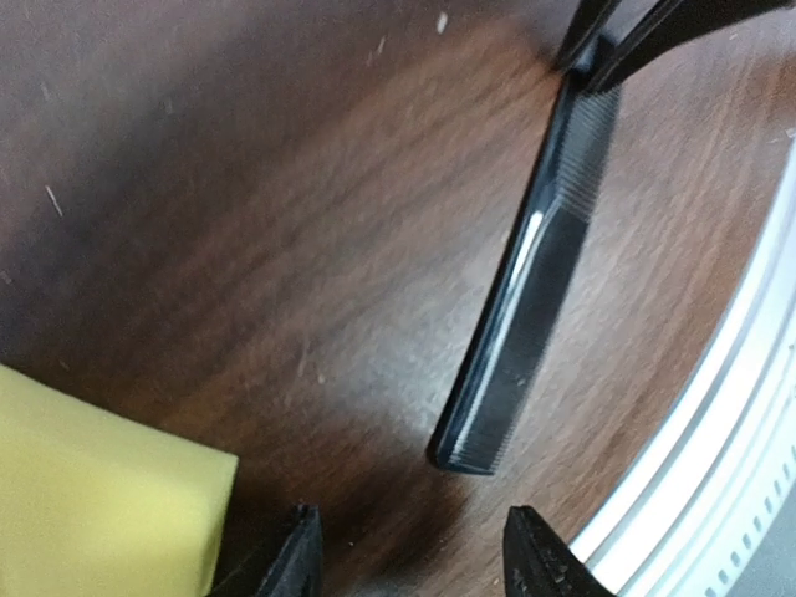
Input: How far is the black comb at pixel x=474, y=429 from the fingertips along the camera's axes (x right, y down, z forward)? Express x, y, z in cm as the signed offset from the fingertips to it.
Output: (1.8, -1.9, 2.2)
